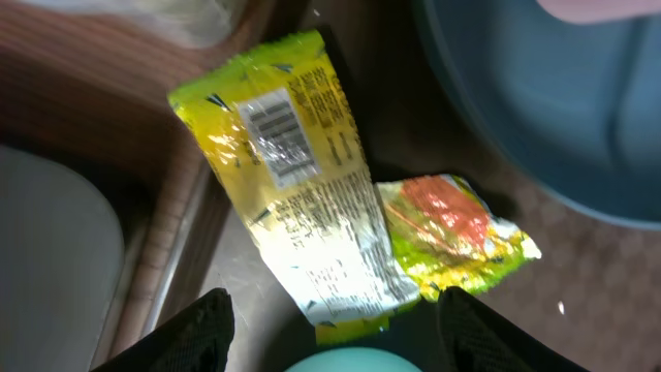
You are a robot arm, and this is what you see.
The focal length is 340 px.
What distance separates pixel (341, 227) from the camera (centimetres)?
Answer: 12.6
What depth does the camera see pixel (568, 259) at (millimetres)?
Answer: 169
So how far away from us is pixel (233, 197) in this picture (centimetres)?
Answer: 11.8
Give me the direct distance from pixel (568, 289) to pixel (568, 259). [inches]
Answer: 0.7
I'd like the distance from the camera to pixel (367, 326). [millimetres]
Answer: 151
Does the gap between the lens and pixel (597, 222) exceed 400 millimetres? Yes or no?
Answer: no
